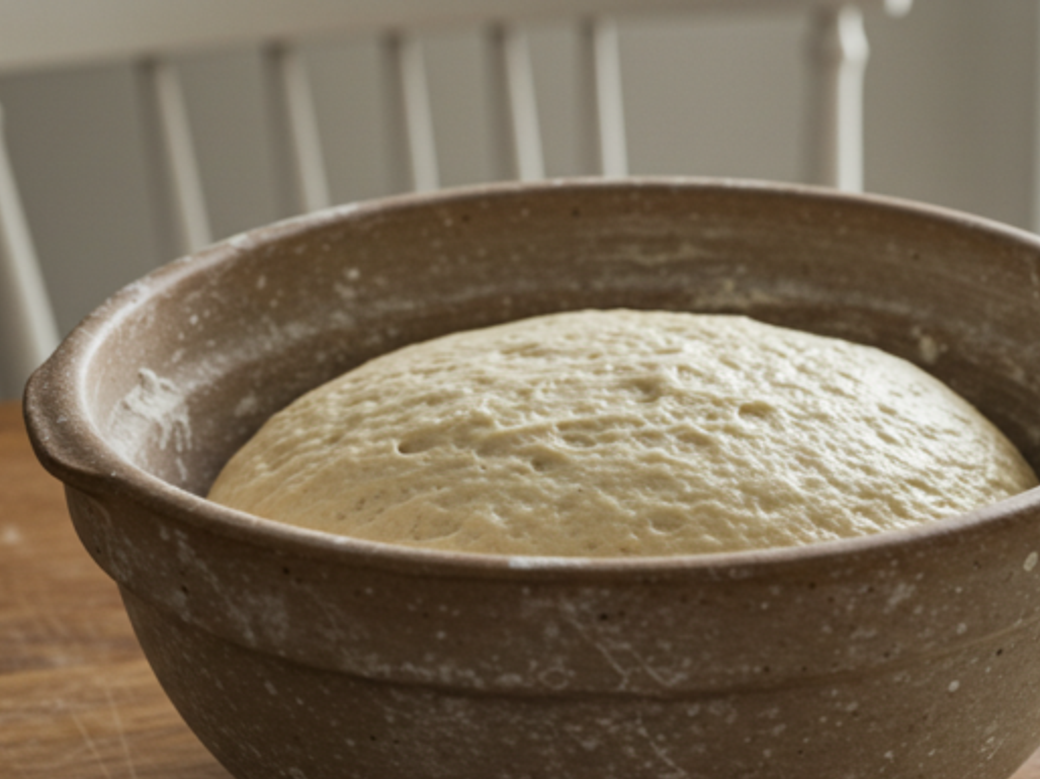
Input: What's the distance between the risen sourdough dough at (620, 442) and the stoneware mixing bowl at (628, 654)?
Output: ~0.107 m
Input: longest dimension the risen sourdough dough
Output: ~0.194 m
